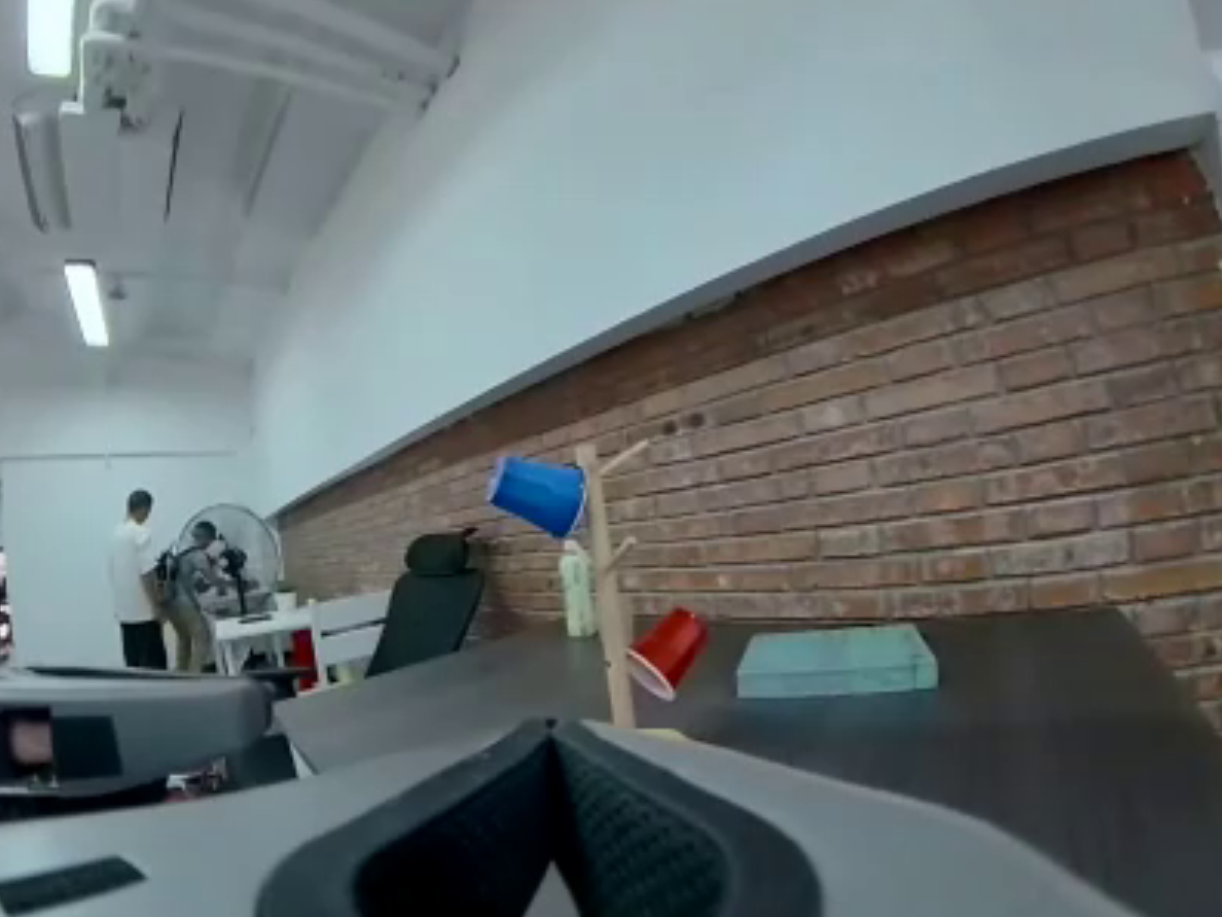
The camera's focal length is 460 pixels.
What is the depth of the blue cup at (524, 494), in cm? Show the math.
Actual size ≈ 8.3 cm
Endpoints: (489, 488), (580, 504)
Size in the image = √((580 − 489)² + (504 − 488)²) = 92 px
Depth = focal length × actual size ÷ size in the image = 460 × 8.3 ÷ 92 = 41.5 cm
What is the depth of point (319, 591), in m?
3.274
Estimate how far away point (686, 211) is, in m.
0.819
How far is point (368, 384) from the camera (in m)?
1.984
